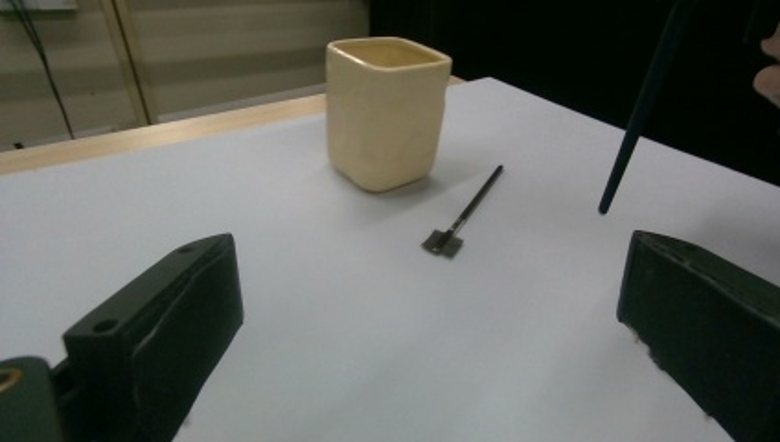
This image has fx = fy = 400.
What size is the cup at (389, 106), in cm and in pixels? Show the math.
Real span ≈ 13.7 cm
Endpoints: (389, 37), (389, 188)
Span in pixels = 188 - 37 = 151 px
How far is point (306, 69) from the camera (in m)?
1.659
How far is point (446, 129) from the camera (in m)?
0.475
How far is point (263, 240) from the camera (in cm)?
28.9
